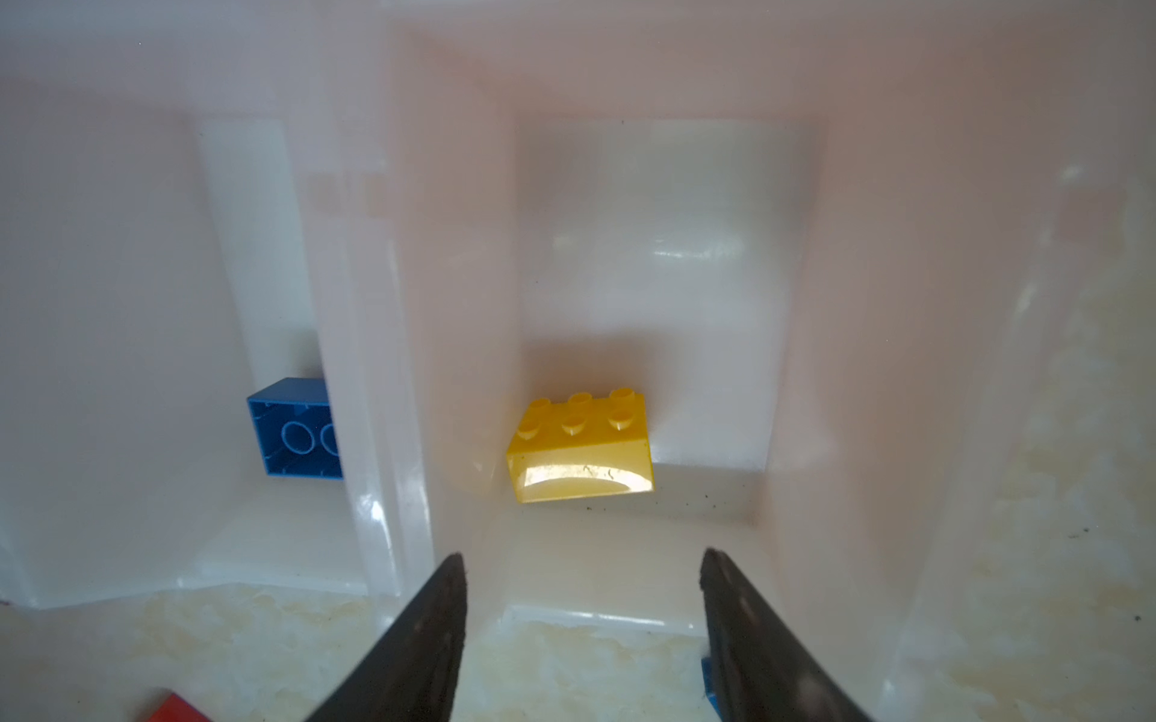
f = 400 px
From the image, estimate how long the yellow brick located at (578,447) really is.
Best guess, 4.7 centimetres.
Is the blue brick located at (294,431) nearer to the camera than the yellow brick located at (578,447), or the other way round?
The yellow brick, by the look of it.
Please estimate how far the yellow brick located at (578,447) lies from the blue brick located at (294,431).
Around 11.3 centimetres, point to point.
